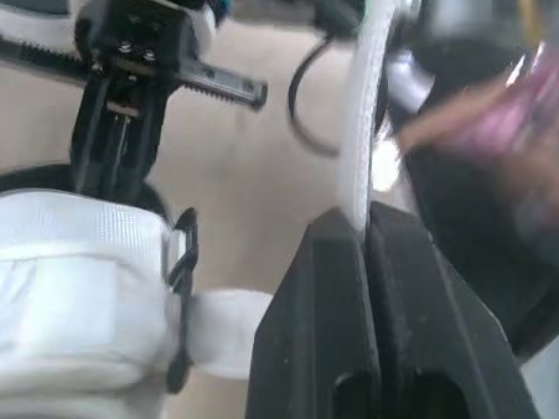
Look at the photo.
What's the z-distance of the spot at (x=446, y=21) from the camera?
29.3 centimeters.

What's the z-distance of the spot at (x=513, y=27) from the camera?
29.2 centimeters.

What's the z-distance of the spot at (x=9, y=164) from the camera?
24.4 centimeters.

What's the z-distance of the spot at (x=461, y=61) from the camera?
31.4 centimeters.

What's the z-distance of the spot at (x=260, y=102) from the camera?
24.0 centimeters.

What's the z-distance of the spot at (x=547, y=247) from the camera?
88.7 centimeters.

